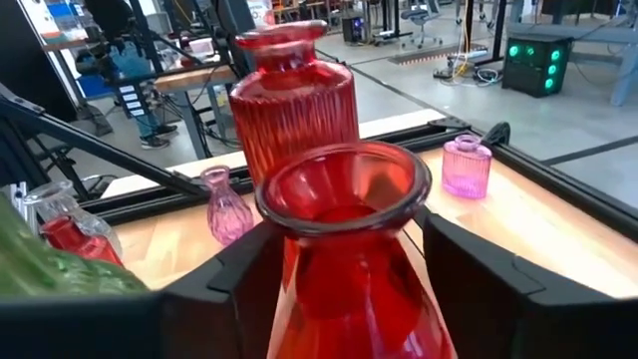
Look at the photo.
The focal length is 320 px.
Wrist-cam up/down from the gripper axis toward the red vase seen at (293, 105):
up
the pink vase seen at (231, 222) lateral side relative to the gripper:
left
fingertips → the green vase seen at (43, 270):
3 inches
forward distance from the gripper tips along the gripper's pointing direction to the pink vase seen at (231, 222):
11 inches
